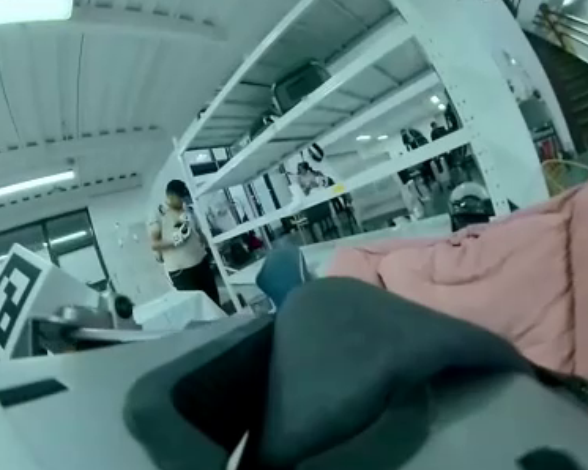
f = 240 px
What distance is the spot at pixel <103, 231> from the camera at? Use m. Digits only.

3.75

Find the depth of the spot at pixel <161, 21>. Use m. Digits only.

1.25

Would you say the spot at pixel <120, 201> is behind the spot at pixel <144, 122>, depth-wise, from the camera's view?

Yes

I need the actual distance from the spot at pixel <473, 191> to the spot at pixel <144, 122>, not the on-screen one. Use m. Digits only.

3.67

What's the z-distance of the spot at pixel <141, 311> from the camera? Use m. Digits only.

1.32

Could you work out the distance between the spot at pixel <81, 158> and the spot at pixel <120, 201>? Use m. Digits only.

1.46

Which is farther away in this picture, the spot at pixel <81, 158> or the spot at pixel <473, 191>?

spot at pixel <81, 158>

